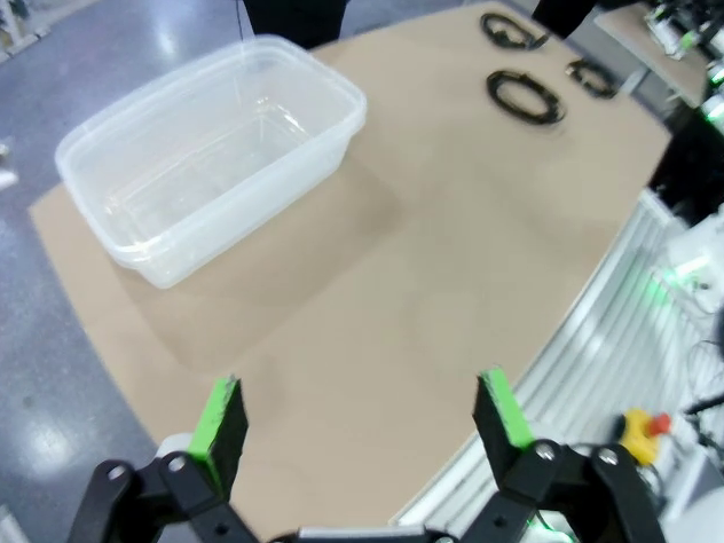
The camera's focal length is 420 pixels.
<question>Distance of pixel (x=62, y=327) relative to pixel (x=32, y=244) (m)?</question>
<answer>Looks like 0.43 m.</answer>
<question>Please identify which of pixel (x=426, y=225) and pixel (x=58, y=123) is nearest the camera.</question>
<answer>Looks like pixel (x=426, y=225).</answer>
<question>Find the distance between pixel (x=544, y=125) and the camera. (in m)</question>
<answer>The depth is 0.69 m.</answer>
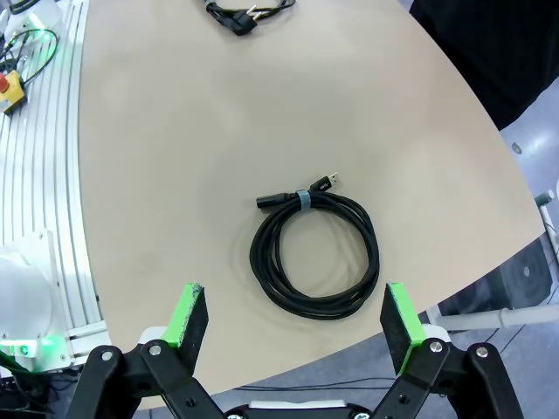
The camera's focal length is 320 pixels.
<question>Distance of pixel (x=314, y=264) relative to pixel (x=366, y=175) (m)?</question>
<answer>Looks like 0.12 m.</answer>
<question>Please identify which of pixel (x=206, y=44) and pixel (x=314, y=264) is nearest the camera.</question>
<answer>Looks like pixel (x=314, y=264).</answer>
<question>Find the distance between pixel (x=439, y=204) and the camera. (in m)</question>
<answer>The depth is 0.36 m.</answer>
